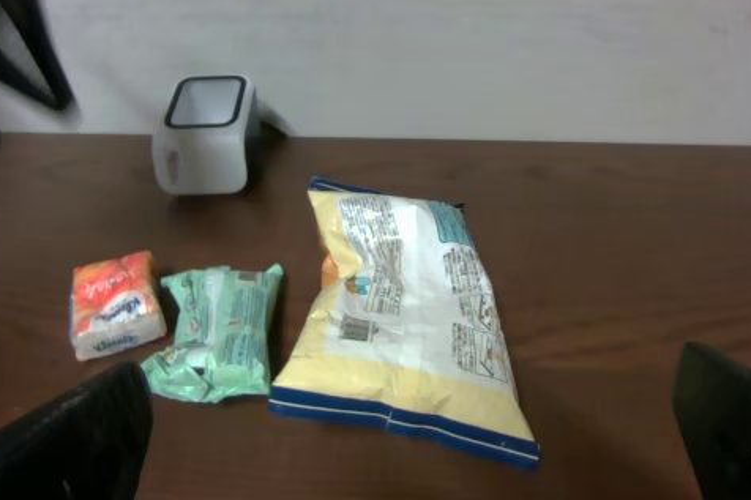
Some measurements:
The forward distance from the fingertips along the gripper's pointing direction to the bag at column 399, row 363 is 4.8 inches.
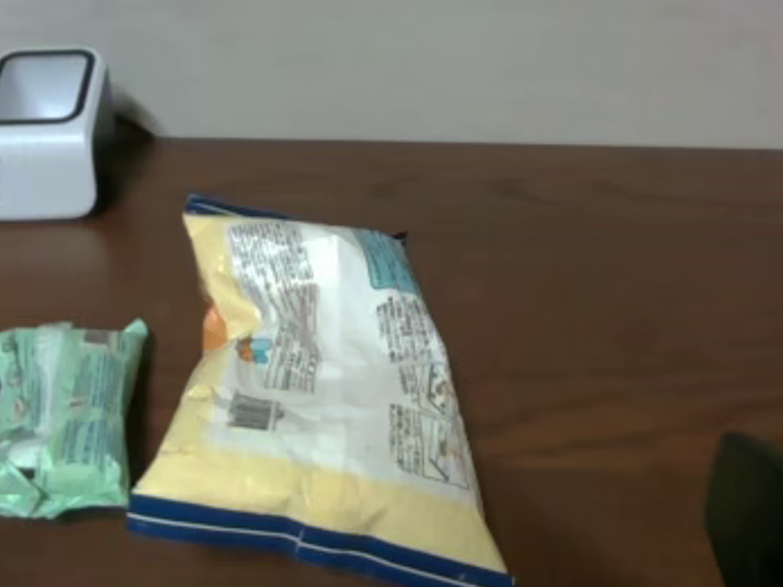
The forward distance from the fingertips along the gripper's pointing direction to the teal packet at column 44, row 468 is 5.7 inches.
